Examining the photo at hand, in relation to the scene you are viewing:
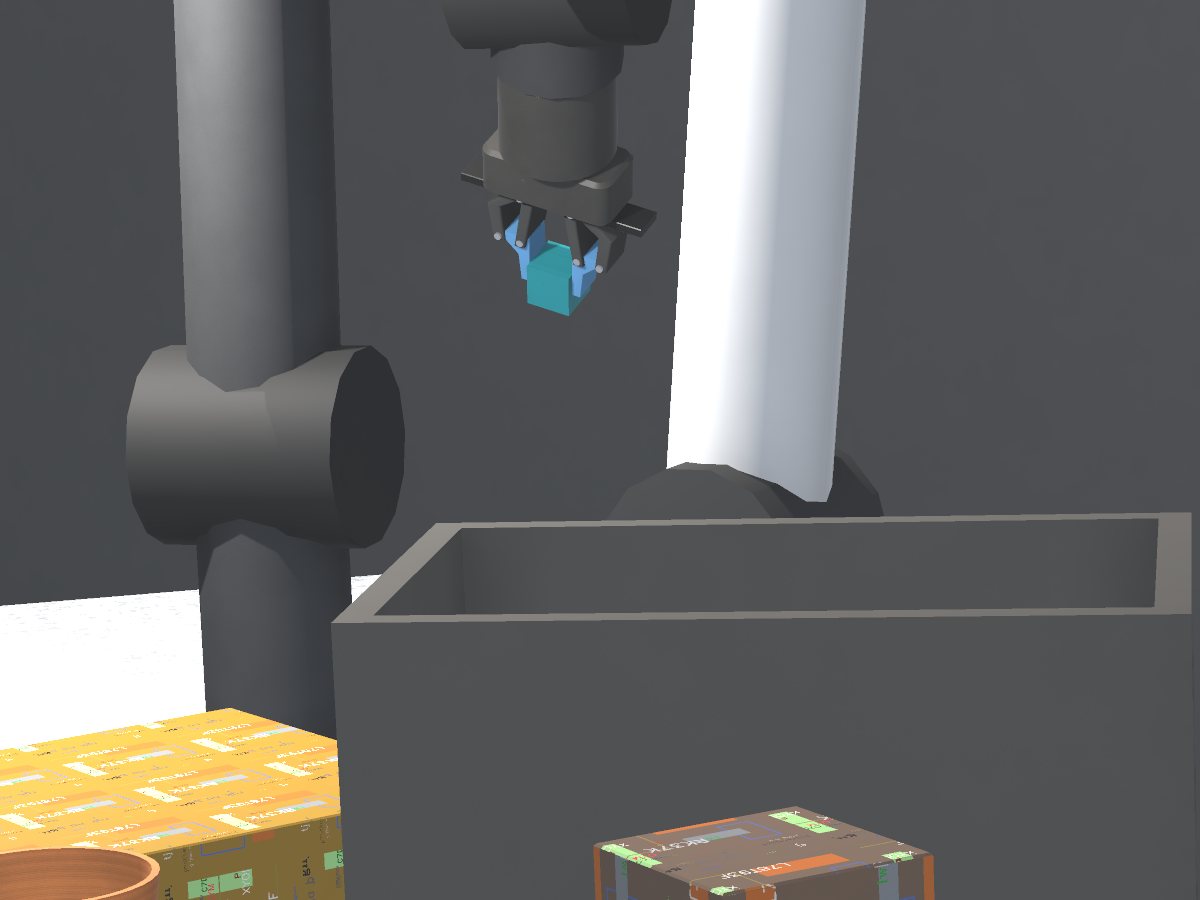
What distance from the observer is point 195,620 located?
2.569 metres

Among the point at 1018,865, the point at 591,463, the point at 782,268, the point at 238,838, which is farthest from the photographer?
the point at 591,463

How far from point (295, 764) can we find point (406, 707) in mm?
375

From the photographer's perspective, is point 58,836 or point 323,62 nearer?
point 58,836

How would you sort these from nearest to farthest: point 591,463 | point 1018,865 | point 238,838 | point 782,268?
point 1018,865
point 238,838
point 782,268
point 591,463

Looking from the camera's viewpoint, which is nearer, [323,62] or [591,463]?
[323,62]

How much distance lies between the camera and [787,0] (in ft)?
6.109

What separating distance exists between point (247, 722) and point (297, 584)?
12.7cm

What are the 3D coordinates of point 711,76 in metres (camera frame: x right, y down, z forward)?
(0.053, -0.177, 1.885)

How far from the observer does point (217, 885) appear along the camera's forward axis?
64.71 inches

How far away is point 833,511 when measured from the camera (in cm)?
193.4

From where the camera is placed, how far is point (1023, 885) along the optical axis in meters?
1.380

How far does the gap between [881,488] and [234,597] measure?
2.774 meters

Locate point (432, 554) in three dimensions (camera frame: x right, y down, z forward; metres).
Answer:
(-0.064, 0.040, 1.527)

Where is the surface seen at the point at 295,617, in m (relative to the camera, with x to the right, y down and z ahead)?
(-0.151, 0.083, 1.969)

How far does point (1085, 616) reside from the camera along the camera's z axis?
1.362 metres

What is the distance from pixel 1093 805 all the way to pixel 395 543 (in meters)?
3.798

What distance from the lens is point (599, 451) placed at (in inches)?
194.10

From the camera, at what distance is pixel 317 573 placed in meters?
1.972

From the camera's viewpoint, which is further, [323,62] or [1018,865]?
[323,62]

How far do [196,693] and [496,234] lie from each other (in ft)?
1.075

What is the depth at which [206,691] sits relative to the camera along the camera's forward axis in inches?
78.59

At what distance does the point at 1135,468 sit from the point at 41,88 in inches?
67.30
